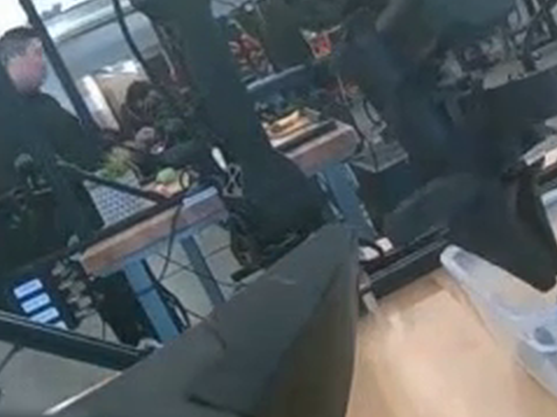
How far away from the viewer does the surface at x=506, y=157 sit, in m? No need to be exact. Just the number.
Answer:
0.47
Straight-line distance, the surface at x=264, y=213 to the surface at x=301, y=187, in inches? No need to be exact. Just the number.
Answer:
2
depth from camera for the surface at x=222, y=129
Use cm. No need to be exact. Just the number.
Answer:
73
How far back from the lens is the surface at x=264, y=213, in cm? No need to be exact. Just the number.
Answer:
74
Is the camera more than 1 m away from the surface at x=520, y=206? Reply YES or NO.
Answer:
NO
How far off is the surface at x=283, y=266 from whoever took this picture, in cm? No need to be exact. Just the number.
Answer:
9
